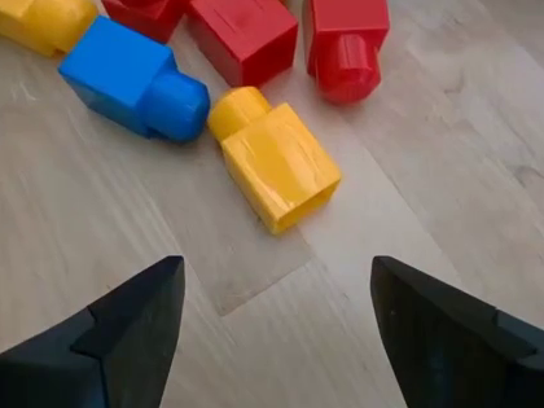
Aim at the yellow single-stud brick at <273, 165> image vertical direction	up
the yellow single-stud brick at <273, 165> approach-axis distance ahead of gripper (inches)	2.2
